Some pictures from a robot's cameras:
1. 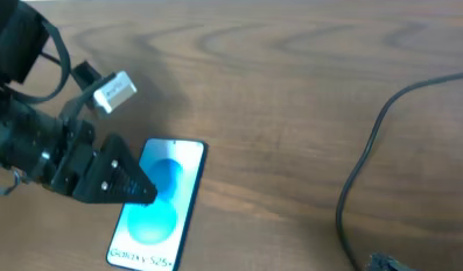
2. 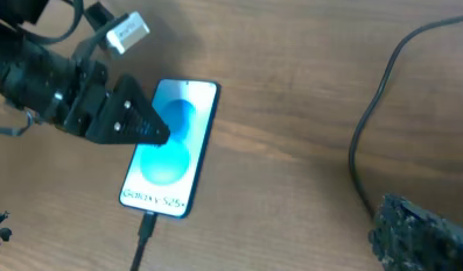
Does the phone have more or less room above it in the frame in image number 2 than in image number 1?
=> less
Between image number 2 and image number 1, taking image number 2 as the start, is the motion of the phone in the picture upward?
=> no
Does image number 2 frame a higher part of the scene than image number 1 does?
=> no
